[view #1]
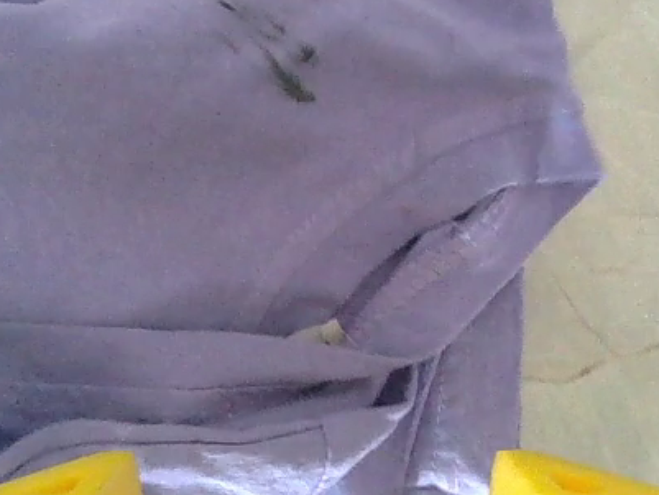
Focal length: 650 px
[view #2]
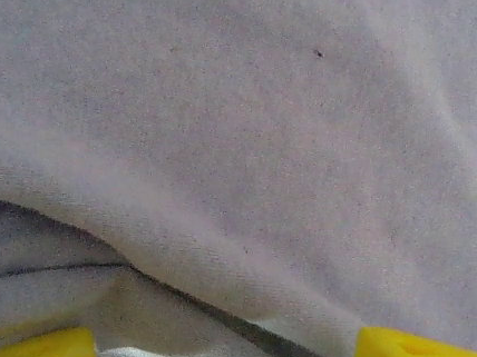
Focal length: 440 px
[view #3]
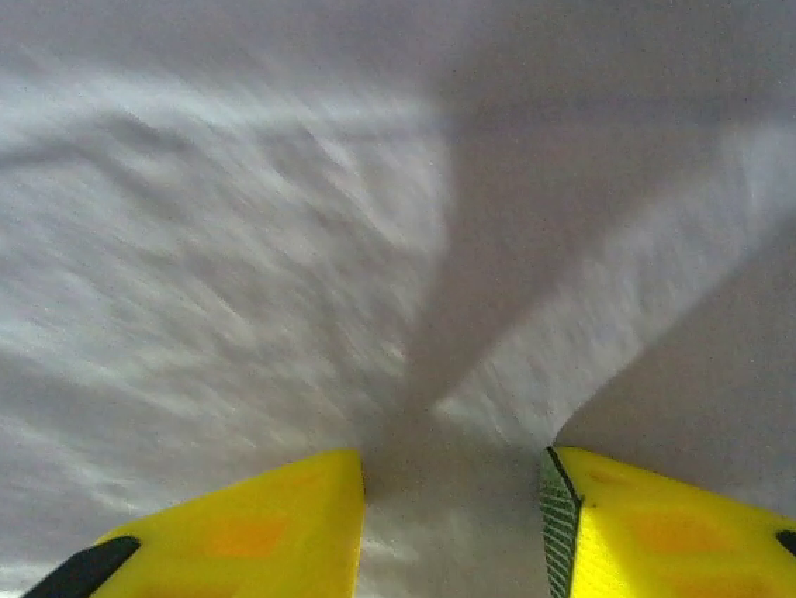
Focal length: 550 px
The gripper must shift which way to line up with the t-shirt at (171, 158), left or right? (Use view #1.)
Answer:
left
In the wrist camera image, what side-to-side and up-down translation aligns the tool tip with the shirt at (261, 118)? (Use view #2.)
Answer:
right by 0.9 centimeters / up by 4.0 centimeters
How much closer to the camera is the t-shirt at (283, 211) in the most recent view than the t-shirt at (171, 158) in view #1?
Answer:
6.6 centimeters
